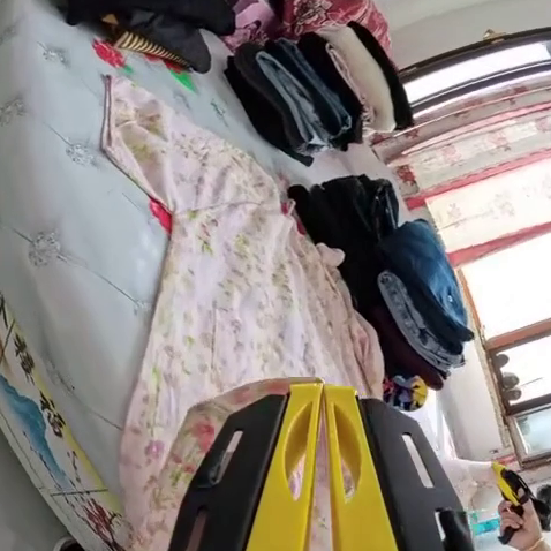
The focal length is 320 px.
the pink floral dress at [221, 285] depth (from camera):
407 mm
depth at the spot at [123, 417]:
238 mm
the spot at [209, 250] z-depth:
425 mm
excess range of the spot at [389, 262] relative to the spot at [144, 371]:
498 mm
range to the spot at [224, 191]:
556 mm
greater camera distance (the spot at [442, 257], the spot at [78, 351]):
the spot at [442, 257]
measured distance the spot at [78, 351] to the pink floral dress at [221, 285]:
195 mm
